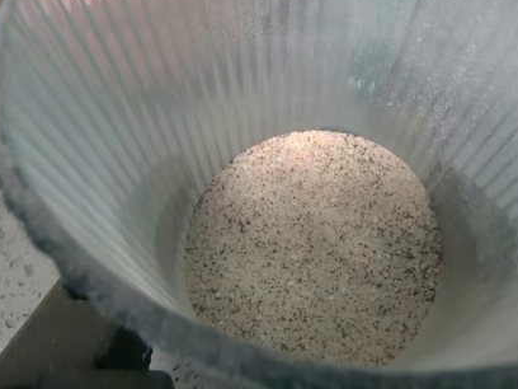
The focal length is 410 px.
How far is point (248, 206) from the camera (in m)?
0.152
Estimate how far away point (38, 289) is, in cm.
14.6
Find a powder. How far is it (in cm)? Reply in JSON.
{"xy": [314, 240], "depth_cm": 14.6}
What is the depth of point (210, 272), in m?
0.142
